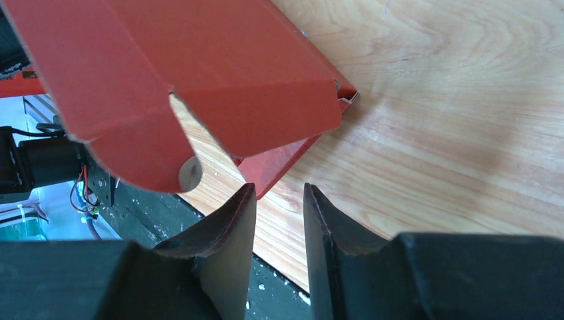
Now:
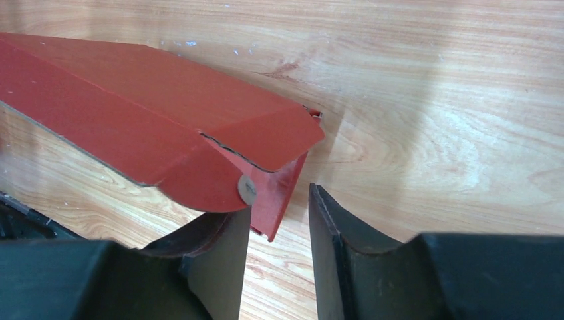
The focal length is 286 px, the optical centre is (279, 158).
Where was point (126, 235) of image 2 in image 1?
hidden
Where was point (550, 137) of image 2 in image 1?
out of view
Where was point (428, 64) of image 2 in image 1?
out of view
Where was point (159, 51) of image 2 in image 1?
out of view
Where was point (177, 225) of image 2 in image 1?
[217, 149]
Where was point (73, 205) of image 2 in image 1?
hidden
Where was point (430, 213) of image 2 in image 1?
[540, 124]
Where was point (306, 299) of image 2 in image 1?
hidden
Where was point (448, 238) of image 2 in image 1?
on the gripper
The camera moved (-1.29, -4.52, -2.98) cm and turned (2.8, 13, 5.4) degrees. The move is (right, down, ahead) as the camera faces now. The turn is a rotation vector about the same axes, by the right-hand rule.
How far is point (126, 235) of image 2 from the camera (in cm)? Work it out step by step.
Match in image 1: hidden, so can't triangulate
Depth by eye ≈ 27.2 cm
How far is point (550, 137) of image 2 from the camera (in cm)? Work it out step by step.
Match in image 1: out of view, so can't triangulate
Depth by eye ≈ 12.9 cm
